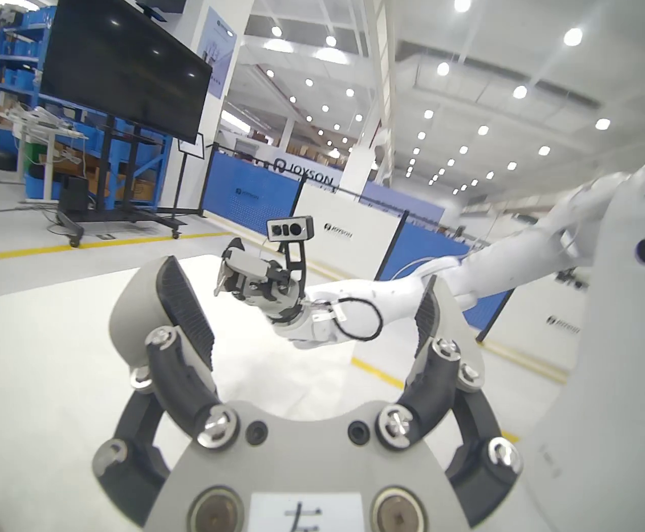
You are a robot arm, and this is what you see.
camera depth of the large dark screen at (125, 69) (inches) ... 68.1
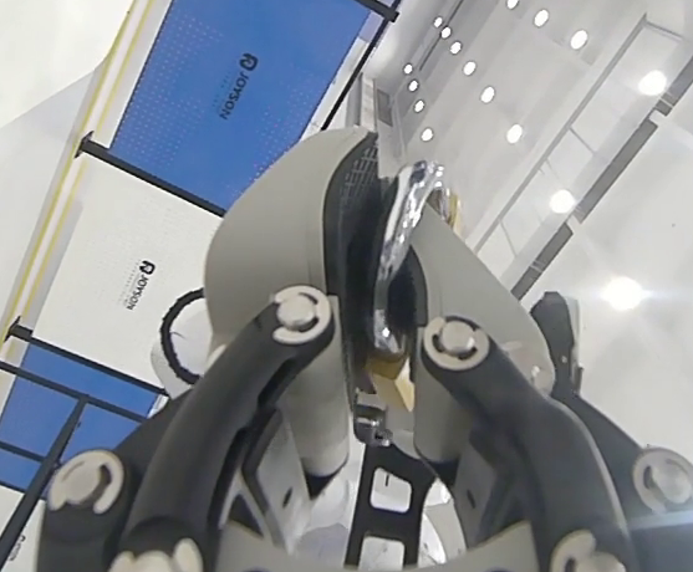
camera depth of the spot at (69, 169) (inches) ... 146.4
